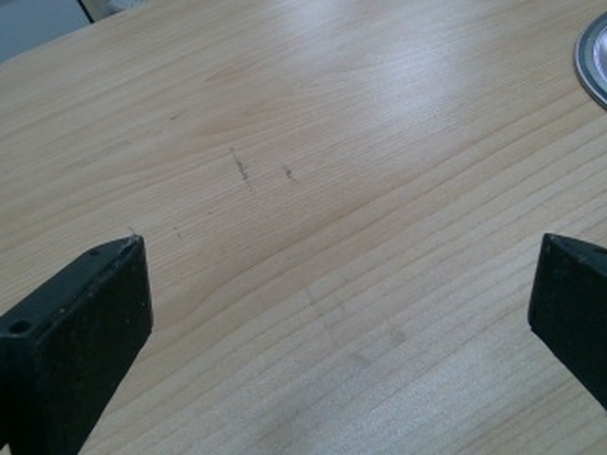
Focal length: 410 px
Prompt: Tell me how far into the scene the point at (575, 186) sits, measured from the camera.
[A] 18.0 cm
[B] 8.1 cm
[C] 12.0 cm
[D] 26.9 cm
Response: A

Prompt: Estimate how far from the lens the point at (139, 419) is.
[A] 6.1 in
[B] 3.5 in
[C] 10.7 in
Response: A

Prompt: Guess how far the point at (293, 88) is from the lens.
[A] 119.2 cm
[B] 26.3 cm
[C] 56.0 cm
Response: B

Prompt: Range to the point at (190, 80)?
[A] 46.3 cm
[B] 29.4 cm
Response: B

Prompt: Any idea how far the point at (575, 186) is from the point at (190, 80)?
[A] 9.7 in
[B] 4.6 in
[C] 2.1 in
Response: A

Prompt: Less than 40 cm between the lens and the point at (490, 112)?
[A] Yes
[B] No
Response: A

